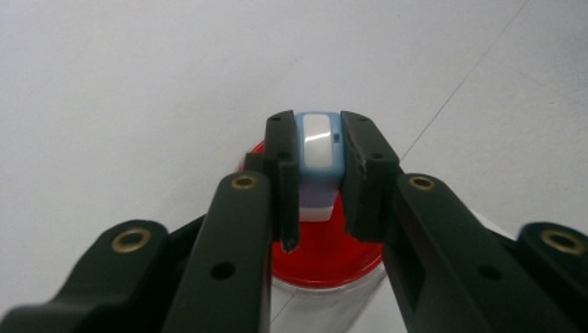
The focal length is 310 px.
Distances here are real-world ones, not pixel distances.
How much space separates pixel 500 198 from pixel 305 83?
120 mm

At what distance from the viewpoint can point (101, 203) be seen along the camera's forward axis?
148 millimetres

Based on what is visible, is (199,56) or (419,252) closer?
(419,252)

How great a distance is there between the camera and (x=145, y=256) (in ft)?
0.187

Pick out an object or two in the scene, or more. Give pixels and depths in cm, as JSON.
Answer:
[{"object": "red dish", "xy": [321, 263], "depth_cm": 12.2}]

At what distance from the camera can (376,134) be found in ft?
0.318

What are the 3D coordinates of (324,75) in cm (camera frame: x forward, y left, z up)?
(18.6, -1.9, 5.6)

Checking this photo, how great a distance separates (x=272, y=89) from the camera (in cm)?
18.1

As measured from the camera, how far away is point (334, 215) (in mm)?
127

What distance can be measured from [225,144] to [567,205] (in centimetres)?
17.3

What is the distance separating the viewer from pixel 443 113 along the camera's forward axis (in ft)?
0.566

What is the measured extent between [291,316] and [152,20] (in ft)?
0.687

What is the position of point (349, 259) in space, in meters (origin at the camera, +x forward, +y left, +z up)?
(0.123, -0.022, -0.038)

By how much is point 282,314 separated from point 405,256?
0.069 m

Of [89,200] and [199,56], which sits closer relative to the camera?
[89,200]

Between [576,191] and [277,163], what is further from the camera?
[576,191]

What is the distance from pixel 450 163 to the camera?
6.19 inches

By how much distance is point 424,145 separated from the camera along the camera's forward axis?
0.533ft
